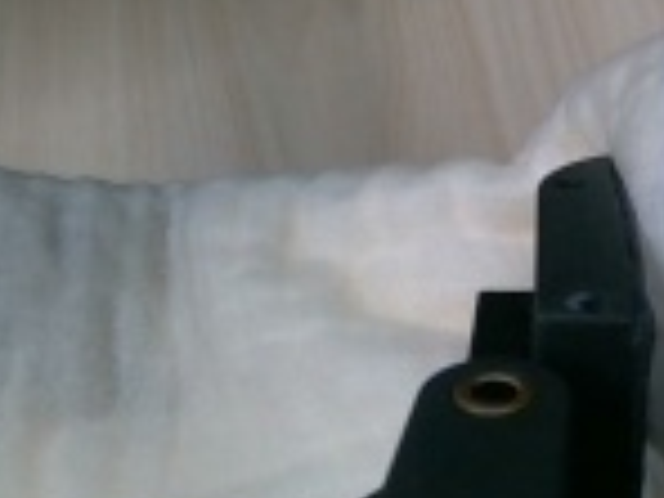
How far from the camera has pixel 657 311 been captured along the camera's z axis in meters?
0.087

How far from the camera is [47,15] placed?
32.8 centimetres

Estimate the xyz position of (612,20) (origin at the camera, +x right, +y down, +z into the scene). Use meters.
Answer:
(0.079, -0.065, 0.264)

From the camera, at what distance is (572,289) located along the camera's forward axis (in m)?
0.076

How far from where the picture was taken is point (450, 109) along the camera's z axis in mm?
267

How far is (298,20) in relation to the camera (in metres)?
0.297

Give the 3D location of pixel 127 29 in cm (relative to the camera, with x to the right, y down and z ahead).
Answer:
(-6.0, -6.8, 31.6)

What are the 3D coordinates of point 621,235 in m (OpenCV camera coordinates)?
(0.026, -0.001, 0.084)

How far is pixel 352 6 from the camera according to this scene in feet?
0.964

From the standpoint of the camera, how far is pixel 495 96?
0.265 metres

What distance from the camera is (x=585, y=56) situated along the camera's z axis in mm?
261

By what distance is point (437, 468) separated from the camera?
2.52 inches
